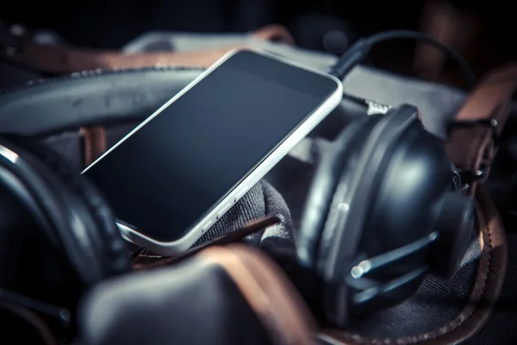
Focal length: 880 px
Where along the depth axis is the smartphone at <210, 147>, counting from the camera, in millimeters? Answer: Around 432 mm.
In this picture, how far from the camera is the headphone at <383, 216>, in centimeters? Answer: The headphone at <383, 216> sits about 34.0 cm away.
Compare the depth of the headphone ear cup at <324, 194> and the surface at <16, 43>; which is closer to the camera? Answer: The nearer one is the headphone ear cup at <324, 194>.
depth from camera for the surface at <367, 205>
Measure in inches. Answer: 13.2 in.
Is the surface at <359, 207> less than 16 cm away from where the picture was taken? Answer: No.
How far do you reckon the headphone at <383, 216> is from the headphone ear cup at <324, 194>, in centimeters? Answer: Approximately 2.4 cm.
